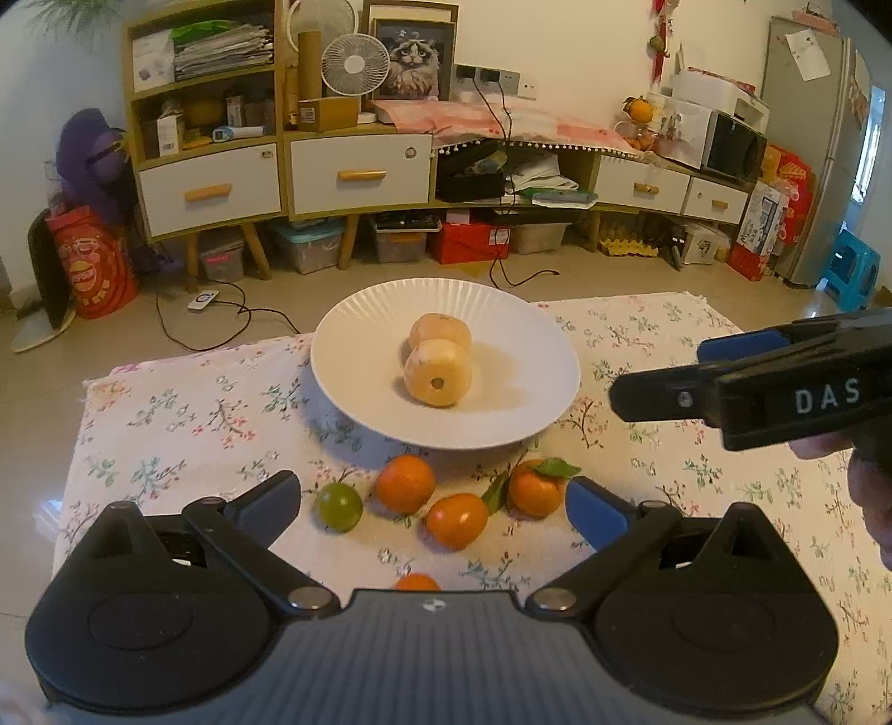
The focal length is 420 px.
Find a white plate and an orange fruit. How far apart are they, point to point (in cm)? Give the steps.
White plate: at (524, 363), depth ≈ 34.7 cm
Orange fruit: at (407, 482), depth ≈ 24.2 cm
Gap in the image plane ≈ 11.9 cm
Depth gap = 34.7 - 24.2 = 10.5 cm
Total distance = √(gap in the image plane² + depth gap²) = √(11.9² + 10.5²) = 15.9 cm
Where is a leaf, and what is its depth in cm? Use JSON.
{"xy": [552, 467], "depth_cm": 25.0}
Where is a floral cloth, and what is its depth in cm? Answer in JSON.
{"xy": [174, 431], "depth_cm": 28.0}
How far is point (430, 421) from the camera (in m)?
0.288
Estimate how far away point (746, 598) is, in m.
0.046
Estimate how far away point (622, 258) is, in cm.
139.1
